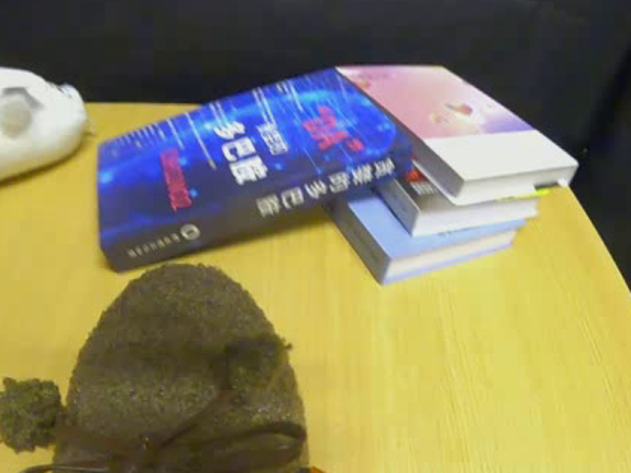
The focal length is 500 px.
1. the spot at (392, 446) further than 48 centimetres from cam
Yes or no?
No
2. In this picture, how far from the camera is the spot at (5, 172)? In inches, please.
17.0 inches
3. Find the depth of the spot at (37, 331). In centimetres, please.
32.5 centimetres
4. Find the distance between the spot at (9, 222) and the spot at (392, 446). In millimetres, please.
401 millimetres
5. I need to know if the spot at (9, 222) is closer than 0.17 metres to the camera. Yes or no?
No
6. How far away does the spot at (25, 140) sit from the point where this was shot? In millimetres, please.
420 millimetres
